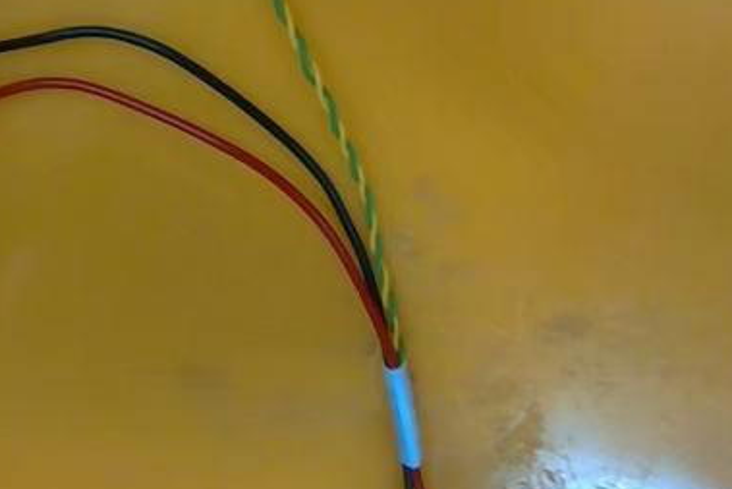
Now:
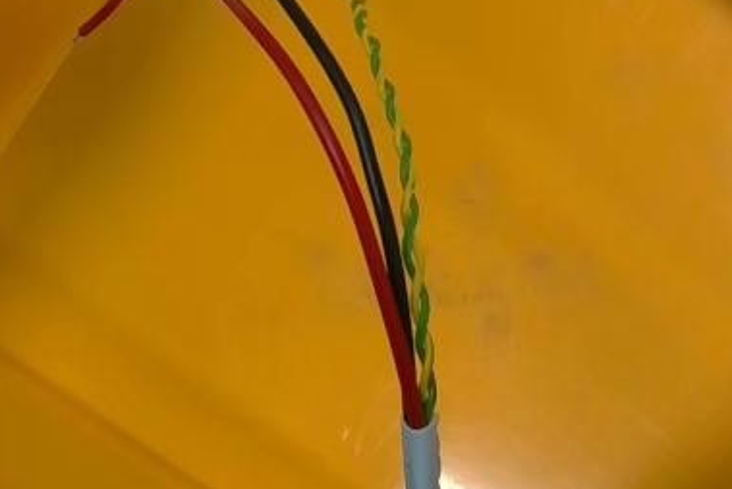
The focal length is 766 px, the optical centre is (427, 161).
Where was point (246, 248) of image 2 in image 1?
[80, 379]
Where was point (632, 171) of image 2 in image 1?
[706, 139]
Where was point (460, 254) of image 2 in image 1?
[428, 333]
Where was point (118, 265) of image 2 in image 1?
out of view
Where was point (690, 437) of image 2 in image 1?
out of view
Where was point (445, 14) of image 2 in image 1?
out of view
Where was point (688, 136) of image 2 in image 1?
out of view
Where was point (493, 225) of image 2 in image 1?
[473, 276]
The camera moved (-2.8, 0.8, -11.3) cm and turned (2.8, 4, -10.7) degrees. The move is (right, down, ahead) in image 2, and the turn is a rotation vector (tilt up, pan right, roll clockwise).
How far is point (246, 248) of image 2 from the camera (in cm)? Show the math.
In image 1: (80, 379)
Lens distortion: small
Without the rotation = (80, 379) rotated by (-2.8, -4, 10.7) degrees = (-32, 351)
Shift in x = -32 - 246 = -278 px
Pixels from centre = -32 - 427 = -459 px
Depth = (focal length * move right - pixels from centre * move ahead) / shift = (766 * (-2.8) - (-459) * (-11.3)) / (-278) = (-2144.8 - 5186.7) / (-278) = -7331.5 / (-278) = 26.4 cm
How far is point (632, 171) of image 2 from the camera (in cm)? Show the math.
In image 1: (706, 139)
Lens distortion: small
Without the rotation = (706, 139) rotated by (-2.8, -4, 10.7) degrees = (643, 222)
Shift in y = 222 - 171 = 51 px
Pixels from centre = 222 - 161 = 61 px
Depth = (focal length * move down - pixels from centre * move ahead) / shift = (766 * 0.8 - 61 * (-11.3)) / 51 = (612.8 - (-689.3)) / 51 = 1302.1 / 51 = 25.5 cm
